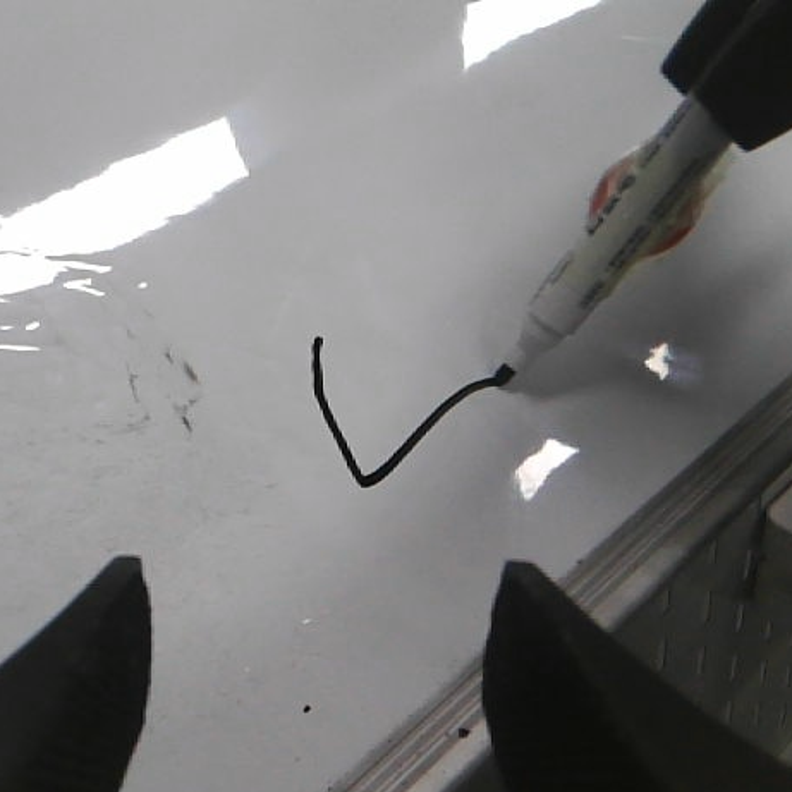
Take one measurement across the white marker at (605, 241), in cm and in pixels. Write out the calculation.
Physical size ≈ 7.1 cm
Opposite edges: (525, 318), (722, 131)
Size in pixels = sqrt((722 - 525)^2 + (318 - 131)^2) = 272 px
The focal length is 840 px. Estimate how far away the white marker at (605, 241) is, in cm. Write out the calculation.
Depth = focal length * physical size / size in pixels = 840 * 7.1 / 272 = 21.9 cm
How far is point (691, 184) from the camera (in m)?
0.216
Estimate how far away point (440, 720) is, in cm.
21.3
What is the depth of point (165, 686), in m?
0.196
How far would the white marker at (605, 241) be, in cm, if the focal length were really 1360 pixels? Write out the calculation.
Depth = focal length * physical size / size in pixels = 1360 * 7.1 / 272 = 35.5 cm
